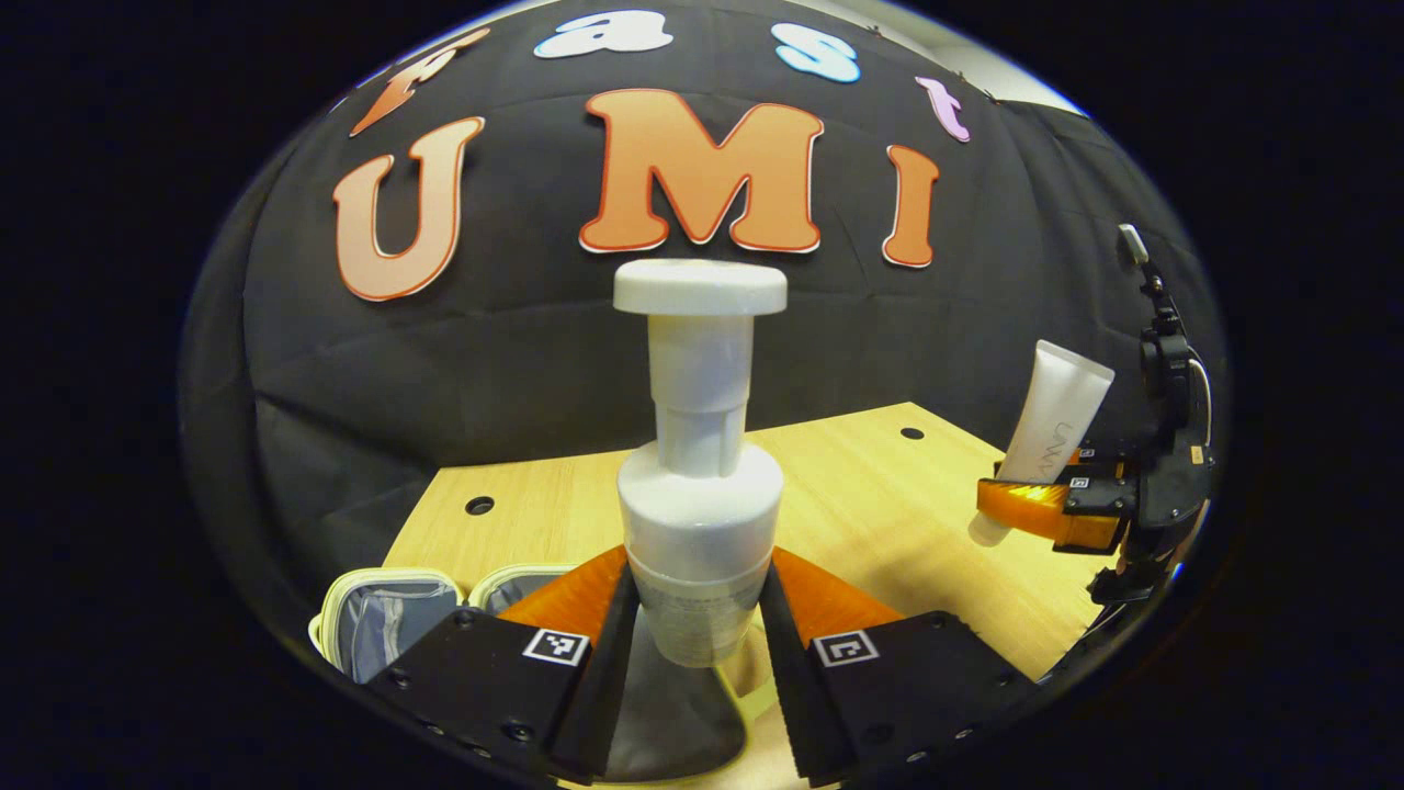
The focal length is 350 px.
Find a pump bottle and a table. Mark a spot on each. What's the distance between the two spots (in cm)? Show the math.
Pump bottle: pixel (699, 495), depth ≈ 8.8 cm
Table: pixel (878, 516), depth ≈ 46.5 cm
Difference across the image ≈ 32.5 cm
Depth difference = 46.5 - 8.8 = 37.7 cm
Distance = √(difference across the image² + depth difference²) = √(32.5² + 37.7²) = 49.8 cm
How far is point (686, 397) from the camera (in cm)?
8.0
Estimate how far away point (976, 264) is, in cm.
61.6
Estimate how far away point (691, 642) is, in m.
0.12
